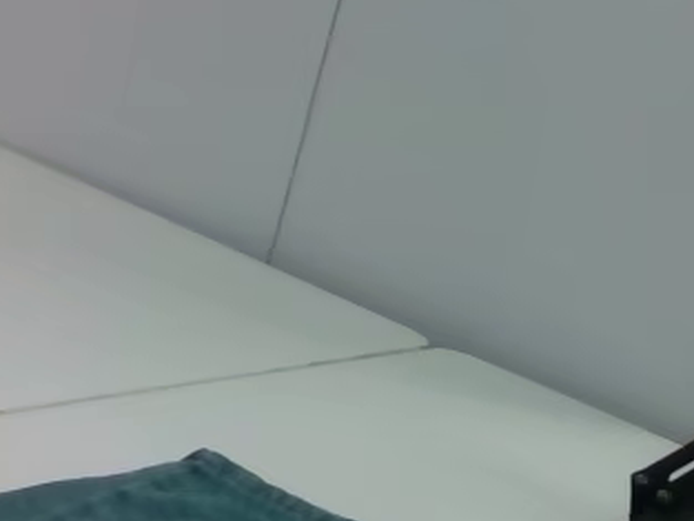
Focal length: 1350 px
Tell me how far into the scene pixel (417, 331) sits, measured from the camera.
In camera coordinates, pixel (417, 331) has a depth of 108.1 centimeters.
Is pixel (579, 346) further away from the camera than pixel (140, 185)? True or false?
False.
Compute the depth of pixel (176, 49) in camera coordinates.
By my estimate, pixel (176, 49) is 118.5 centimeters from the camera.
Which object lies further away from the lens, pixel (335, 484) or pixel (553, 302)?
Given pixel (335, 484) and pixel (553, 302), the farther one from the lens is pixel (553, 302).
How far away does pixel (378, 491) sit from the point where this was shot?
The distance between the camera and pixel (378, 491) comes out to 68.7 centimeters.
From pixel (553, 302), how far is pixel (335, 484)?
Measured point to point, pixel (553, 302) and pixel (335, 484) are 38.6 centimeters apart.
